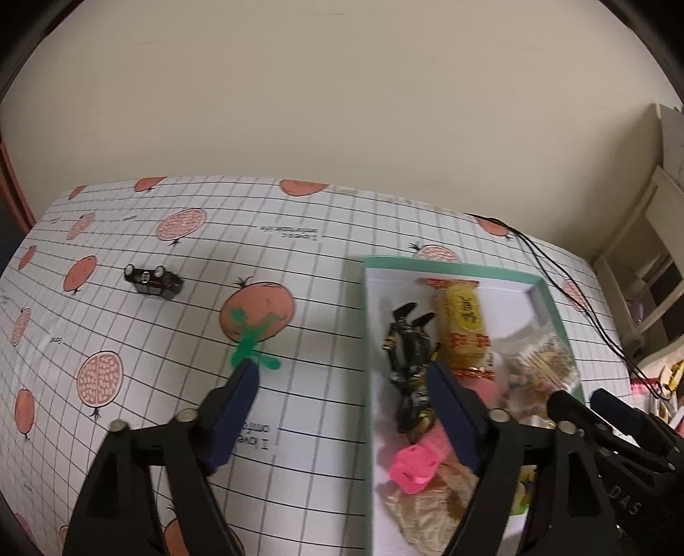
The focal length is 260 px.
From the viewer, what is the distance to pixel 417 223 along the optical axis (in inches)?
12.68

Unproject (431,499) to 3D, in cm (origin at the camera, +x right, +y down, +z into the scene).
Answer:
(6.0, 13.6, 12.7)

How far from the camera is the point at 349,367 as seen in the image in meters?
0.208

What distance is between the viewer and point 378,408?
186 millimetres

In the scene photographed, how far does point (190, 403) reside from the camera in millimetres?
173

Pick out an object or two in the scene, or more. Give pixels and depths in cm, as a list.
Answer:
- green clip (252,342): 20.0 cm
- small black toy car (154,281): 20.1 cm

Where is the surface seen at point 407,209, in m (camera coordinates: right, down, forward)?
(0.091, -0.116, 0.338)

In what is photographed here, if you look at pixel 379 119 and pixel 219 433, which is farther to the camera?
pixel 379 119

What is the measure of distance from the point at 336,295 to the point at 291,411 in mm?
113

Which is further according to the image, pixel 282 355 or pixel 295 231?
pixel 295 231

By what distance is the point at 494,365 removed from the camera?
213 mm

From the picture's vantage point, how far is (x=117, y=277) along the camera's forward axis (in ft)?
0.756

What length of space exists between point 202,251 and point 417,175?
1.075ft

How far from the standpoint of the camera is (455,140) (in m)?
0.313

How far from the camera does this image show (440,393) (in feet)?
0.300

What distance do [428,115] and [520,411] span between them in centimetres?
37.9

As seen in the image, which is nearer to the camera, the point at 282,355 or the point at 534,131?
the point at 282,355

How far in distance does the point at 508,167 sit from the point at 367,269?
0.314m
